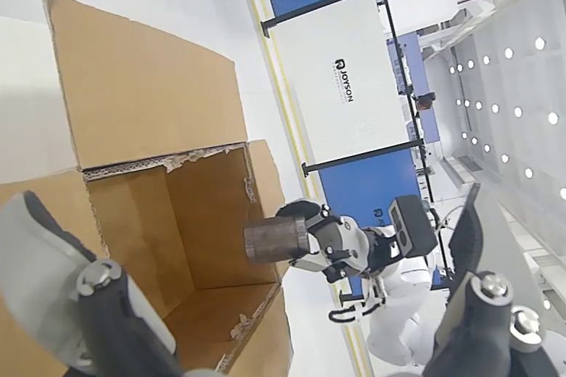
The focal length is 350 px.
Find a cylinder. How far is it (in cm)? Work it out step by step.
Pixel: (276, 239)
Edge pixels: (245, 244), (307, 234)
Apparent span = √((307 - 245)² + (244 - 234)²) = 63 px
True span ≈ 7.0 cm
Distance from the camera = focal length · true span / apparent span = 350 · 7.0 / 63 = 38.9 cm
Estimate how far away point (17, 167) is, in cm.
33.9
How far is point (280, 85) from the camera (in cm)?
320.1
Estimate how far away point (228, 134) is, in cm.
44.9
